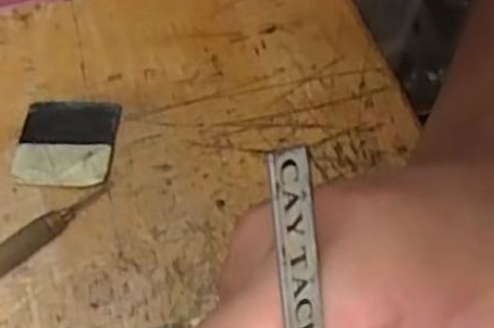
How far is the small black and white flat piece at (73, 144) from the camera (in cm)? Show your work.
Edge pixels: (16, 145), (115, 144)
Real span: about 3.6 cm
Apparent span = sqrt((115 - 16)^2 + (145 - 144)^2) = 99 px
Focal length: about 740 px
Distance = focal length * real span / apparent span = 740 * 3.6 / 99 = 26.9 cm
